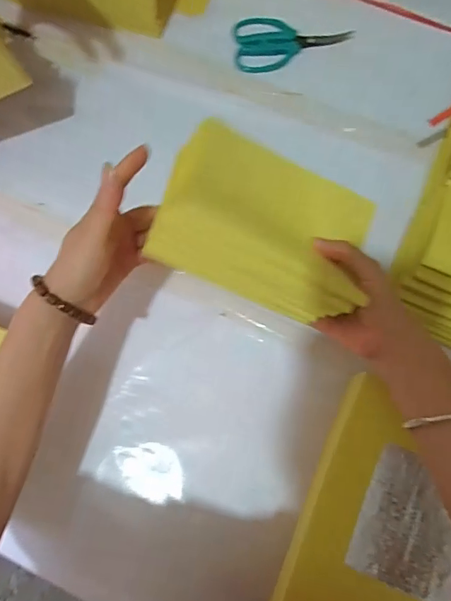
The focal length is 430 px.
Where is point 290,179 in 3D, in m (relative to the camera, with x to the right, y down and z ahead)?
(0.053, -0.100, 0.355)

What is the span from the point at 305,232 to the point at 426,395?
15.6 centimetres

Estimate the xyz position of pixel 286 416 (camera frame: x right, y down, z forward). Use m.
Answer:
(0.064, 0.122, 0.454)

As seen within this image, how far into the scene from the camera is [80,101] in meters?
0.554

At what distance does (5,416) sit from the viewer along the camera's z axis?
31.0cm

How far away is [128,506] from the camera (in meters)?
0.428

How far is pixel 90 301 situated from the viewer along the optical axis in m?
0.339

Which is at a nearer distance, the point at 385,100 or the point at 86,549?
the point at 86,549

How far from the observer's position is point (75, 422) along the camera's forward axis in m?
0.443

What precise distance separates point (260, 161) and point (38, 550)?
39.8 cm

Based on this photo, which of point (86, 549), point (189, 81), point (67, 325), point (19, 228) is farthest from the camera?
point (189, 81)

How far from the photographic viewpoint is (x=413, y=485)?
14.49 inches

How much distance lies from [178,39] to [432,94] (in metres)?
0.352

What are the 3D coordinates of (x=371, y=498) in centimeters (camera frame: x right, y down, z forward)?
(12.4, 16.8, 36.7)

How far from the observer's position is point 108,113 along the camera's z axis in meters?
0.555

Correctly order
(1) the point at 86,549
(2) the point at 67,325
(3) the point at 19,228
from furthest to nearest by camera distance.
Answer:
(3) the point at 19,228
(1) the point at 86,549
(2) the point at 67,325

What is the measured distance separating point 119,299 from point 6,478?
210mm

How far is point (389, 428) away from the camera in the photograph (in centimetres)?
37.9

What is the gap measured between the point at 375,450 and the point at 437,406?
89mm

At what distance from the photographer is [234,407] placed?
1.525 ft

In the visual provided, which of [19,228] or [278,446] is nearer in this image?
[278,446]

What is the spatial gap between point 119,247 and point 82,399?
0.590ft

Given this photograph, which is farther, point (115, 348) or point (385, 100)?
point (385, 100)
